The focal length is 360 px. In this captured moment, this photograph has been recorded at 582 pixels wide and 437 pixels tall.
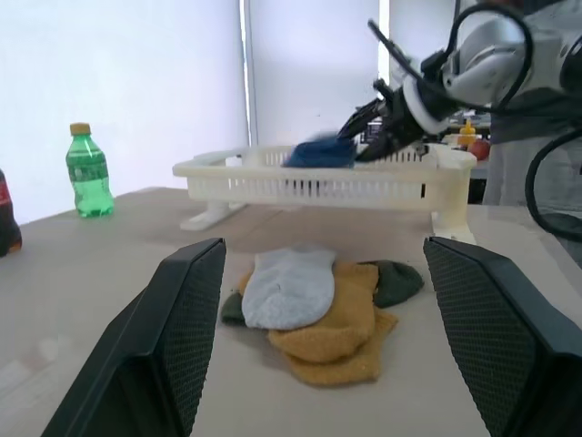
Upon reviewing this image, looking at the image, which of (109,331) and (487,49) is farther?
(487,49)

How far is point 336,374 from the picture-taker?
0.221 metres

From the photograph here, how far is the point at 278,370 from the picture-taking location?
9.38 inches

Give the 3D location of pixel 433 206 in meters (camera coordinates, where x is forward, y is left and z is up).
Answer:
(0.391, -0.154, 0.016)

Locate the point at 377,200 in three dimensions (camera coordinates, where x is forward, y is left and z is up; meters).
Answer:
(0.403, -0.096, 0.023)

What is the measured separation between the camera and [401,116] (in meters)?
0.399

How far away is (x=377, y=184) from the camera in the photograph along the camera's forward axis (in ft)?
1.270

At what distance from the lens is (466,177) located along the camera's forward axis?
390 mm

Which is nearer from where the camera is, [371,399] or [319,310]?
[371,399]

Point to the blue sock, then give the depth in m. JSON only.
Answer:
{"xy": [319, 153], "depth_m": 0.434}

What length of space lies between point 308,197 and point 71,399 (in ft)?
1.257

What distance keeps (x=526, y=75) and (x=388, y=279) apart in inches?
8.35

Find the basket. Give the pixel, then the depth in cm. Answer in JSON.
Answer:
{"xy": [326, 186], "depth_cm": 41.0}

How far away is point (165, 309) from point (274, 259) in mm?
325

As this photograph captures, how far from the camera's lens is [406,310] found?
0.972 feet

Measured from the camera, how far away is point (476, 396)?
0.249 feet

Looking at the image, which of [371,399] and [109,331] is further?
[371,399]

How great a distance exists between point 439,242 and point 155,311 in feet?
0.244

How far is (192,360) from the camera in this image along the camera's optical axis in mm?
72
